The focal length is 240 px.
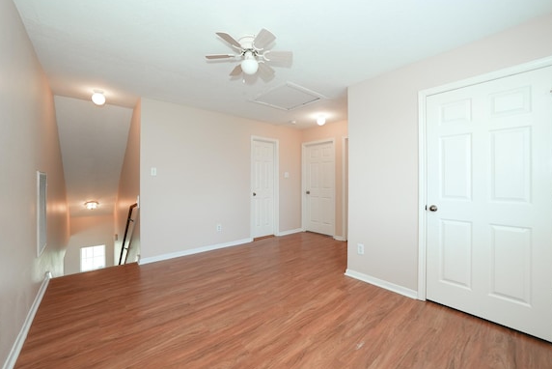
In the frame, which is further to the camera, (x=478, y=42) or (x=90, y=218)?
(x=90, y=218)

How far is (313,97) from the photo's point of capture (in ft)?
11.6

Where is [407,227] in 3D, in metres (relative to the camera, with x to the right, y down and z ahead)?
(1.44, 0.47, 2.60)

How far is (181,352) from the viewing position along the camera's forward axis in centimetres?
171

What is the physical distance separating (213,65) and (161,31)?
2.10ft

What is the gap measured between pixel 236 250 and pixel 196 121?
2.40 m

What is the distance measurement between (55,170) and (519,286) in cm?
574

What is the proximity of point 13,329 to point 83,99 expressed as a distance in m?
3.39

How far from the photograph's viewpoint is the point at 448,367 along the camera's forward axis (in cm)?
160

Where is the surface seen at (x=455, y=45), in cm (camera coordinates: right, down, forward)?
(166, -129, 222)

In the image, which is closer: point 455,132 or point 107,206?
point 455,132

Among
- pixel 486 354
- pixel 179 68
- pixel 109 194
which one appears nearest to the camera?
pixel 486 354

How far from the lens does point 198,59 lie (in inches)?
96.0

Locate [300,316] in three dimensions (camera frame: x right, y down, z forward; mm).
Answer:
(224, 1218, 2178)

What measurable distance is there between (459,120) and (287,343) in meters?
2.50

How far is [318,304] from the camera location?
2383 millimetres

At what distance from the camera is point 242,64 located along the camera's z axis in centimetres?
202

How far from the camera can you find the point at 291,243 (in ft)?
15.3

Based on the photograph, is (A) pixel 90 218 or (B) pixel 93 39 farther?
(A) pixel 90 218

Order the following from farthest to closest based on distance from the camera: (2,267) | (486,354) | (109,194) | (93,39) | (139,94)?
(109,194) → (139,94) → (93,39) → (486,354) → (2,267)

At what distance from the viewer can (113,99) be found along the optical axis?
3.60 meters

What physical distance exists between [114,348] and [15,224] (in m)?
1.17

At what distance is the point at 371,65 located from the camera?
2568mm
